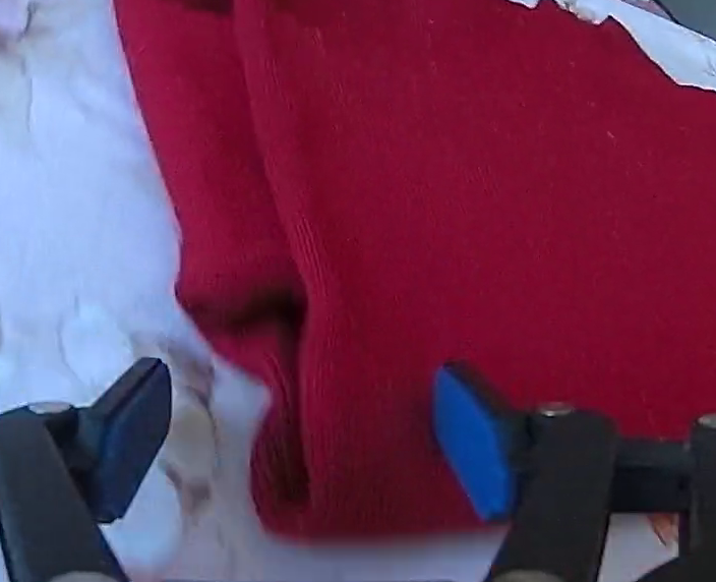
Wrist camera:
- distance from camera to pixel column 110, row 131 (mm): 216
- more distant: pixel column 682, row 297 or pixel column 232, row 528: pixel column 682, row 297
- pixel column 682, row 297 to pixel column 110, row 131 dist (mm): 197
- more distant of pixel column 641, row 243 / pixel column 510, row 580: pixel column 641, row 243
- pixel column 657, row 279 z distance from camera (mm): 249
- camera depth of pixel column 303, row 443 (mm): 157
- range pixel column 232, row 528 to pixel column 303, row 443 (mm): 24
